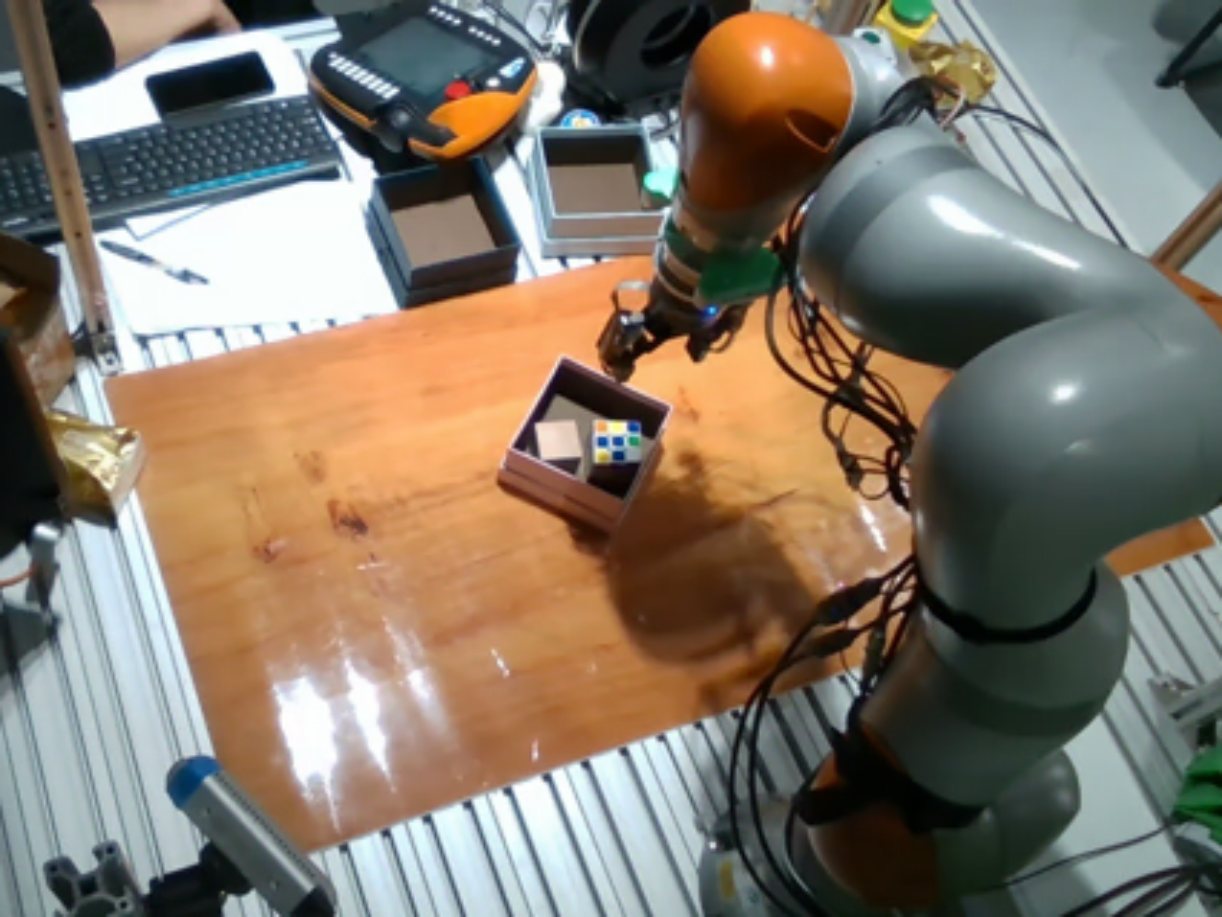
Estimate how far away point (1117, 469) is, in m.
0.69
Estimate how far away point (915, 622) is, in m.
0.89
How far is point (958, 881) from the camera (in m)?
0.94
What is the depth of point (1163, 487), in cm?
70.0
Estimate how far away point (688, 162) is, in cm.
104.6
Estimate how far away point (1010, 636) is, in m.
0.79
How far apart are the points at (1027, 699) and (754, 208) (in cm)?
43.7
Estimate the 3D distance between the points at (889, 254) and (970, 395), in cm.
14.6
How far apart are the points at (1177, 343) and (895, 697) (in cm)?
31.6
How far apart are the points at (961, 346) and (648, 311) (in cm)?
43.7
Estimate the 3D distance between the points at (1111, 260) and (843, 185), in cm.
17.2
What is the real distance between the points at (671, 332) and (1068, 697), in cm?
54.3
